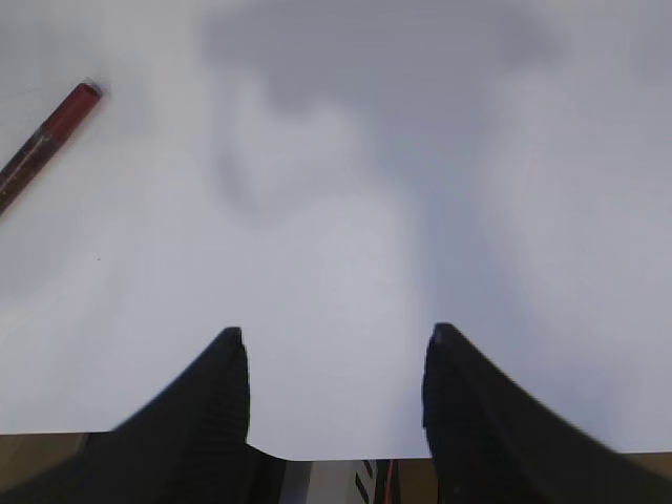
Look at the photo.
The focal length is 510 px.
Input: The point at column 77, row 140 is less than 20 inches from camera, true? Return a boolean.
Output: True
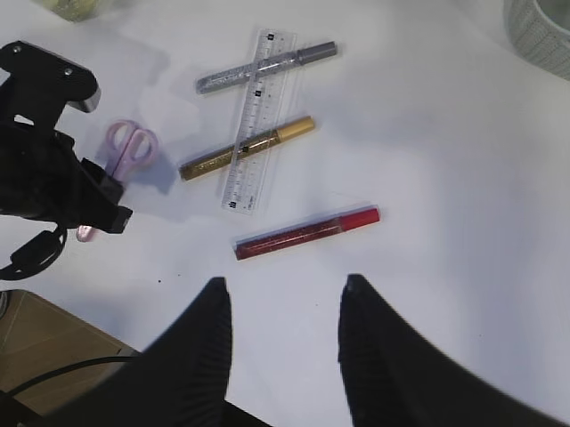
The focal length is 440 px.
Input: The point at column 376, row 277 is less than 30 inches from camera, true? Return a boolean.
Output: True
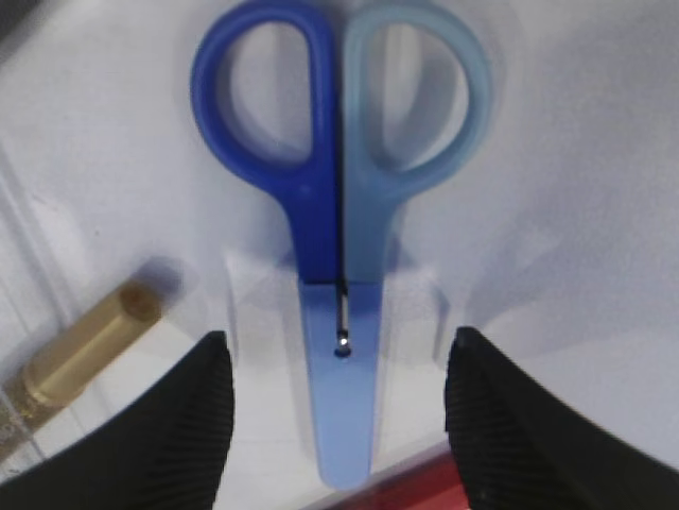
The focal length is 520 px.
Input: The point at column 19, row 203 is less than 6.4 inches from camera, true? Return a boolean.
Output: True
